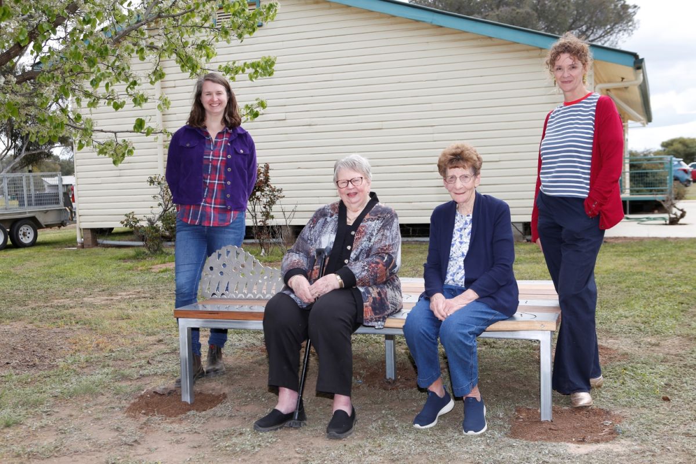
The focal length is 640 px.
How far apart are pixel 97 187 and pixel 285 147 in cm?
423

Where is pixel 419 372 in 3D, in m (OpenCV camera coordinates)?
(0.35, 0.70, 3.17)

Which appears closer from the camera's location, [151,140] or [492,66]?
[492,66]

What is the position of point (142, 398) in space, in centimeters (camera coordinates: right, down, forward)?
(-121, 97, 373)

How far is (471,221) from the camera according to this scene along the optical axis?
3.36 m

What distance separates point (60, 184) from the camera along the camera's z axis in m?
14.4

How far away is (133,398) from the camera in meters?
3.73

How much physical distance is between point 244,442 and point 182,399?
2.58ft

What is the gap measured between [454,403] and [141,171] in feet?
34.3

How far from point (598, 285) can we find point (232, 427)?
4787 mm

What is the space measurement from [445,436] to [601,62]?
29.5ft

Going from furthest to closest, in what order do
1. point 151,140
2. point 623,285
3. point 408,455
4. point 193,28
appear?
point 151,140
point 623,285
point 193,28
point 408,455

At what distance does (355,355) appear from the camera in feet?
15.0

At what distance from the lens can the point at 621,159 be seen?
317cm

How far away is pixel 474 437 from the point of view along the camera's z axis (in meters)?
3.00

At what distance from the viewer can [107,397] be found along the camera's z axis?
3.75 metres

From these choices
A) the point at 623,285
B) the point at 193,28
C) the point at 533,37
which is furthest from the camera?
the point at 533,37

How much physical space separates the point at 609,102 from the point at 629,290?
144 inches

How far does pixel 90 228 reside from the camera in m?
13.3

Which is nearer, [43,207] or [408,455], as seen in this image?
[408,455]

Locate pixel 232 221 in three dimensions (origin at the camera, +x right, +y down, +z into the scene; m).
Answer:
(-0.71, -0.07, 3.93)

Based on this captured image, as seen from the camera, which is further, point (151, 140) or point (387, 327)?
point (151, 140)

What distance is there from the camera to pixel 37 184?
14.2m
